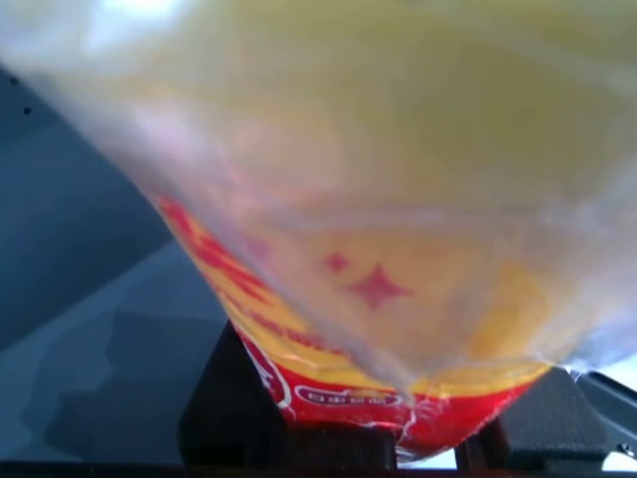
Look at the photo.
Operator: How long would a straight line from point (150, 256) to point (145, 275) be in inches?
Robot: 0.3
Operator: Which is further off, point (96, 292) or point (5, 290)?
Robot: point (96, 292)
Operator: How far from point (96, 292) is point (24, 296) in inches?
Robot: 1.1
Operator: Guess how far point (24, 296) is from the lens. [inches]
Robot: 6.0
Operator: Less than 10 in from the camera: is that where point (150, 256) is? Return a boolean.
Robot: true
Operator: How far from the camera would you say point (69, 292) is in inches?
Robot: 6.5
